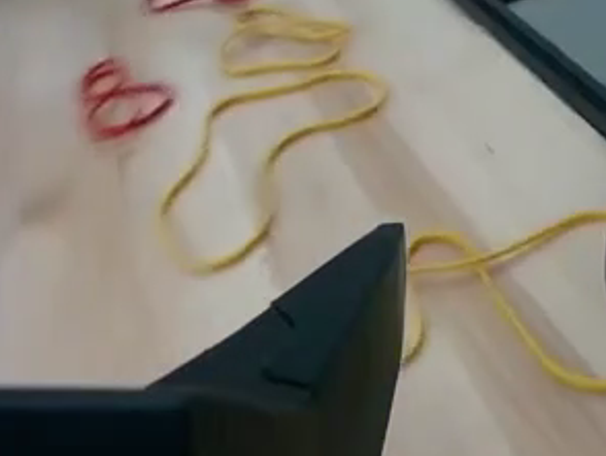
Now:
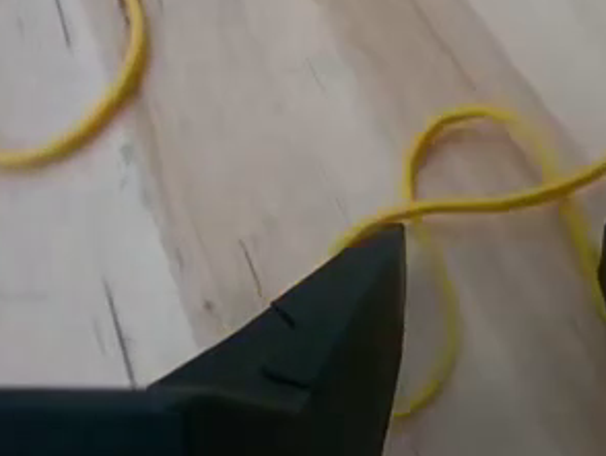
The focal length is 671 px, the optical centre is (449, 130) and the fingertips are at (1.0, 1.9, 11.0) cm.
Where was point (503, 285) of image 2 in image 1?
[450, 310]
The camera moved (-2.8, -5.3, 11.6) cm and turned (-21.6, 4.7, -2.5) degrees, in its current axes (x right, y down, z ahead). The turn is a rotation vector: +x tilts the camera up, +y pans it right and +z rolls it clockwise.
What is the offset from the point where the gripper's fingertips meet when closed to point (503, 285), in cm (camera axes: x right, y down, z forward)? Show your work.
Same point in image 1: (450, 310)
Lens distortion: small
Without the rotation = (450, 310) rotated by (21.6, -4.7, 2.5) degrees = (393, 51)
Shift in y = 51 - 285 = -234 px
Pixels from centre = 51 - 130 = -79 px
Depth = (focal length * move down - pixels from centre * move ahead) / shift = (671 * (-5.3) - (-79) * 11.6) / (-234) = (-3556.3 - (-916.4)) / (-234) = -2639.9 / (-234) = 11.3 cm
Right of the camera = (x - centre x) * depth / focal length = (503 - 449) * 11.3 / 671 = 0.9 cm
Down from the camera = (y - centre y) * depth / focal length = (285 - 130) * 11.3 / 671 = 2.6 cm
From the fingertips = (right, down, depth) - fingertips = (0.9, 2.6, 11.3) - (1.0, 1.9, 11.0) = (-0.1, 0.7, 0.3) cm
Between the fingers? yes
